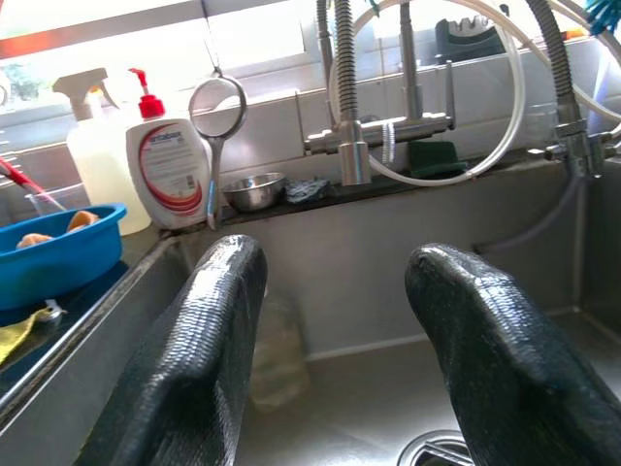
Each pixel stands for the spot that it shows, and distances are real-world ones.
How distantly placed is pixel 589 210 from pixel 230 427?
0.563m

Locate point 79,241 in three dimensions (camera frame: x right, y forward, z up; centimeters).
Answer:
(-20.9, 33.6, -0.9)

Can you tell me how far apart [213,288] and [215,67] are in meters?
0.496

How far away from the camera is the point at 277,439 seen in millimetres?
457

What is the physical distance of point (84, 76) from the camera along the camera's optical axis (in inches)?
18.52

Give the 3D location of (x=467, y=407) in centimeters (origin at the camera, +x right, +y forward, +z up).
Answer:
(2.8, 7.2, -3.3)

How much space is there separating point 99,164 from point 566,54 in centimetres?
52.1

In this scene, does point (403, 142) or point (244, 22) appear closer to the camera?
point (403, 142)

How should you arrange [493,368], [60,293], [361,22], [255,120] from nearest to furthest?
1. [493,368]
2. [60,293]
3. [361,22]
4. [255,120]

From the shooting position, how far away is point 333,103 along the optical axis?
464 millimetres

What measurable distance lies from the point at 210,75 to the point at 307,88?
0.496ft

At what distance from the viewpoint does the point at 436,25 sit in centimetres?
54.5

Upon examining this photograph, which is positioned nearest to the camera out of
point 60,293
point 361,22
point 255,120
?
point 60,293

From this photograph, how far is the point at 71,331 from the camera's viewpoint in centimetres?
28.1

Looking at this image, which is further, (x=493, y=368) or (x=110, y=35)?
(x=110, y=35)

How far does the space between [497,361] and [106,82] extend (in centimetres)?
54.3

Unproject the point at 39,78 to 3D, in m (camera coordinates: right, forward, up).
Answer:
(-0.370, 0.511, 0.203)

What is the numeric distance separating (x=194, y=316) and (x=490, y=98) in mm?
557

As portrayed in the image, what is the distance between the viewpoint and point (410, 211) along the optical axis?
0.502 meters

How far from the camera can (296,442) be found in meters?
0.448

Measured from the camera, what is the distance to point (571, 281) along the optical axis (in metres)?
0.540

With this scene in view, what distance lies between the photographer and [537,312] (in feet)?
0.208
